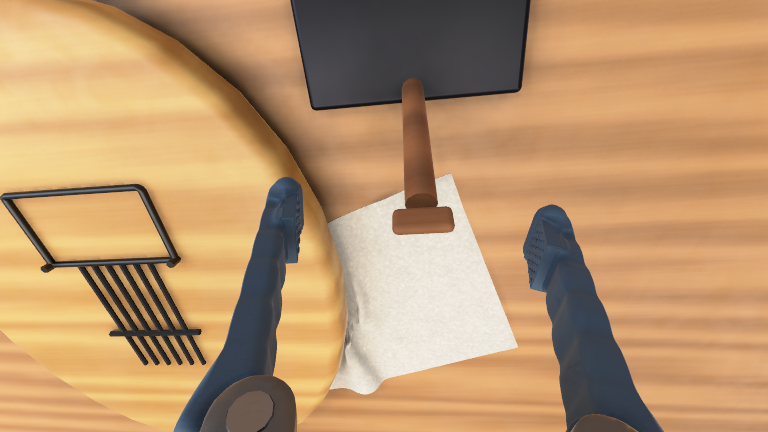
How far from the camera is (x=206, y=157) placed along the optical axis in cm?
23.2

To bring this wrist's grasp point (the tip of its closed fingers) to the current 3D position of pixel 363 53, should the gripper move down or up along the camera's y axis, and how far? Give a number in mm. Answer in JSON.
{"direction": "up", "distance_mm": 115}

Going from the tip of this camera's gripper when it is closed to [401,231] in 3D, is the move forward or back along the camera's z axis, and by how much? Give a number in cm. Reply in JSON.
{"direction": "back", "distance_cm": 3.8}

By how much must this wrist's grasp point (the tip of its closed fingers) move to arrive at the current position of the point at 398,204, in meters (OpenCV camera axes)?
(-0.004, -0.010, 0.114)

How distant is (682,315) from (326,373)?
389 millimetres

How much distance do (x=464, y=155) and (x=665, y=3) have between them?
6.36 inches

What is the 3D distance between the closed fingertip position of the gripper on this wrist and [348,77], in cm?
12.3

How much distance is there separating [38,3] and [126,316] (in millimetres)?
268

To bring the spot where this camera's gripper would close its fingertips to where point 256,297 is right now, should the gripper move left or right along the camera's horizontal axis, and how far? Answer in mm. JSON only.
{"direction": "left", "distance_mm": 57}

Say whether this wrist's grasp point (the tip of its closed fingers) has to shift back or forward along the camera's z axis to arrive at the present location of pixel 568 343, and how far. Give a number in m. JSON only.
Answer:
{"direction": "back", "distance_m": 0.073}

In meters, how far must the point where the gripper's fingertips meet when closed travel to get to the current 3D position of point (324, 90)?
0.127

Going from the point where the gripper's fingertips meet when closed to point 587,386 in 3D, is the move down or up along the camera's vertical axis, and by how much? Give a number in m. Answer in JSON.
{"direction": "down", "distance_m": 0.046}

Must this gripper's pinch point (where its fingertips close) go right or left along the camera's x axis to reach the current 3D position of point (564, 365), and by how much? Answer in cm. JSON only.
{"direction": "right", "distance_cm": 4.1}

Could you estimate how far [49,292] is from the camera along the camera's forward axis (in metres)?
0.311

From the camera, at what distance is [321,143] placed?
0.269m

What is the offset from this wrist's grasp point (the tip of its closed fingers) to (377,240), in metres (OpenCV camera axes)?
(-0.024, 0.025, 0.134)

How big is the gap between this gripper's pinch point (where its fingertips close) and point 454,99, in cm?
12.1

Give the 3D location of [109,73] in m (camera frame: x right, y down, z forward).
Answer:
(-0.184, -0.096, 0.209)

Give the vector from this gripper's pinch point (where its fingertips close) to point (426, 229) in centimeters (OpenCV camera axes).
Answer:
(0.1, 0.6, -3.9)

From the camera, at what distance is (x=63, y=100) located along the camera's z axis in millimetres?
219
